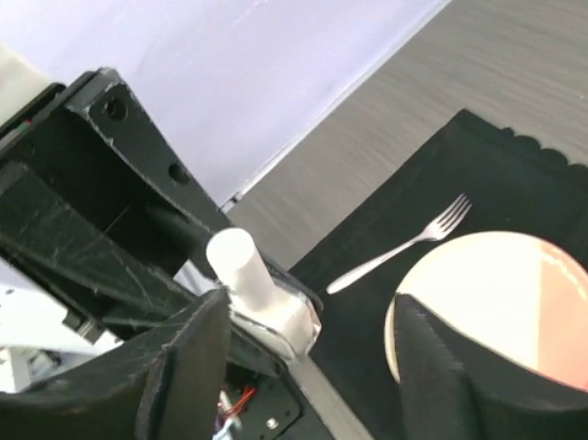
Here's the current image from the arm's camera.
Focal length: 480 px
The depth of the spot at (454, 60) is 0.677 metres.
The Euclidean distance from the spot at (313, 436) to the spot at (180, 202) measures 0.395 metres.
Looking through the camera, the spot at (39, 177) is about 0.175 metres away.
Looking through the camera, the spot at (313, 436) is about 0.499 metres away.
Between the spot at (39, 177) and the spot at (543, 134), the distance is 0.542 metres.
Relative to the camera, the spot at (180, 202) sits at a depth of 0.190 metres.
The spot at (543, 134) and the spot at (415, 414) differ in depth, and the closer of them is the spot at (415, 414).
